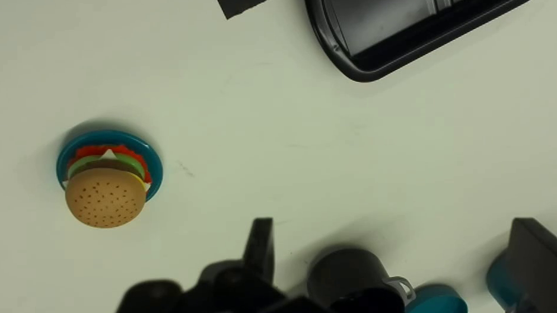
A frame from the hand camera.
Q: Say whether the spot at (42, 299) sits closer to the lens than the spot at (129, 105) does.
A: No
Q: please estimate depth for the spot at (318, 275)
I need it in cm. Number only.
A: 55.7
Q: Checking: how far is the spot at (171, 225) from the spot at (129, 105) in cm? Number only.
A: 15.2
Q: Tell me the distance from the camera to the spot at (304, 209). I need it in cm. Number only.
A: 54.2
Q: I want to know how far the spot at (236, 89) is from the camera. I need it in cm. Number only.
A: 45.5
